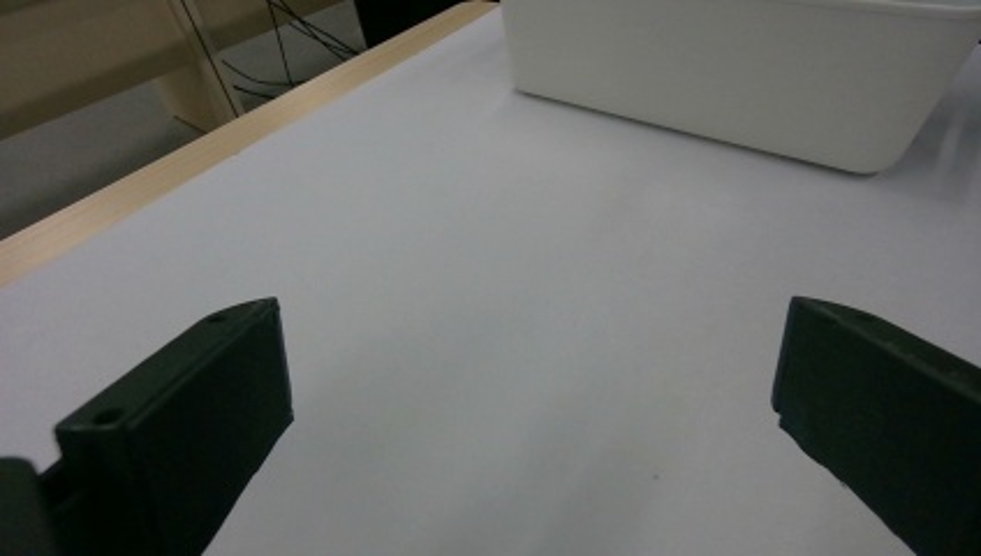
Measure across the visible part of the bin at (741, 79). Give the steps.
True span ≈ 26.0 cm
Edge pixels: (514, 86), (947, 86)
Span in pixels = 947 − 514 = 433 px
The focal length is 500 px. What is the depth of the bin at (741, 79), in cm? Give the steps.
Depth = focal length × true span / span in pixels = 500 × 26.0 / 433 = 30.0 cm
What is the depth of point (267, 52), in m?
1.888
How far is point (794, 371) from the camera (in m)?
0.091
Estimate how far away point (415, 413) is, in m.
0.214
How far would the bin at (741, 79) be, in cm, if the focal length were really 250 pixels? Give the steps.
Depth = focal length × true span / span in pixels = 250 × 26.0 / 433 = 15.0 cm
